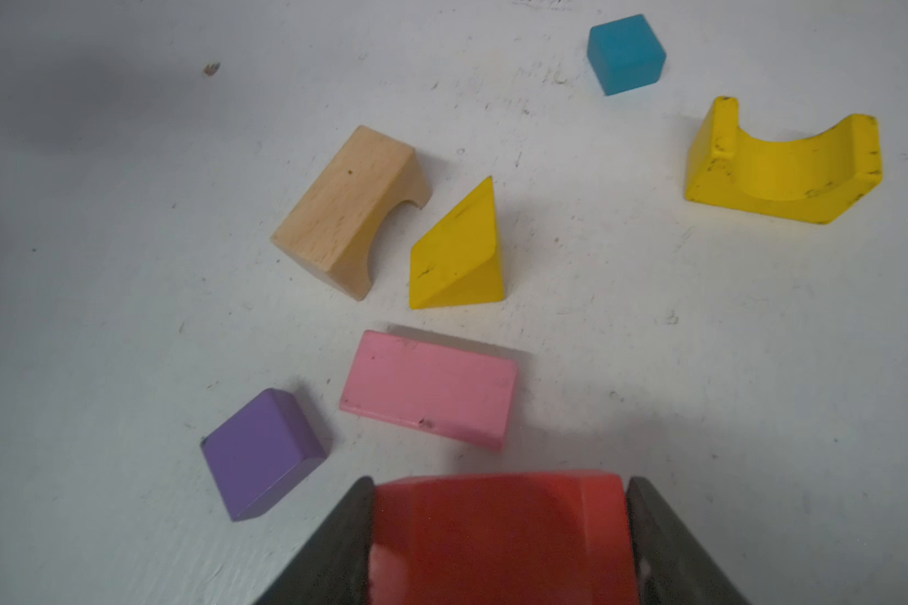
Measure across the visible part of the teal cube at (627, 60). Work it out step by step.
Physical span ≈ 3.3 cm
Edge pixels: (617, 20), (635, 87)
Span in pixels = √((635 − 617)² + (87 − 20)²) = 69 px
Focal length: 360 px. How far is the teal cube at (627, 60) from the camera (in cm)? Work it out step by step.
Distance from the camera = focal length × physical span / span in pixels = 360 × 3.3 / 69 = 17.2 cm
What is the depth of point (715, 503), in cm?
12.0
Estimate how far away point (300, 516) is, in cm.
13.1
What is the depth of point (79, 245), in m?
0.187
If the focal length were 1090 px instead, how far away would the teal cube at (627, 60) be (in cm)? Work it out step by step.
Distance from the camera = focal length × physical span / span in pixels = 1090 × 3.3 / 69 = 52.1 cm
